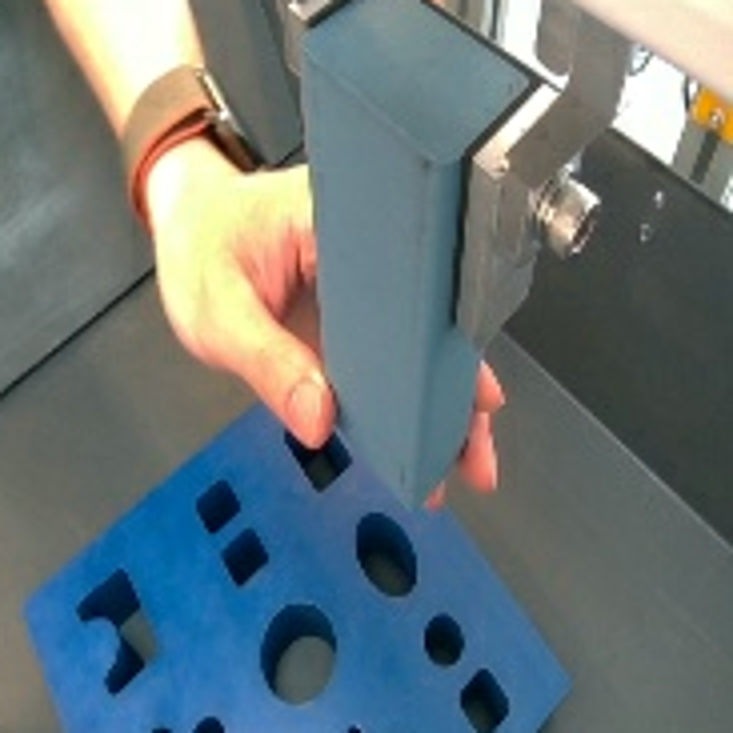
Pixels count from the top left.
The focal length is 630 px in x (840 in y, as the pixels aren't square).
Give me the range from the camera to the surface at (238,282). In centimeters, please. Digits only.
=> 21.7
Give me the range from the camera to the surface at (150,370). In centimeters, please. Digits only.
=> 50.0
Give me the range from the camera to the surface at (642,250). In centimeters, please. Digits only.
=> 39.0
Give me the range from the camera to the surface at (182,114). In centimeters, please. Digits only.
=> 26.6
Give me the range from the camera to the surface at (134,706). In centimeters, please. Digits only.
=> 34.4
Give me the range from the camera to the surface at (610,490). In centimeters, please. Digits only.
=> 44.5
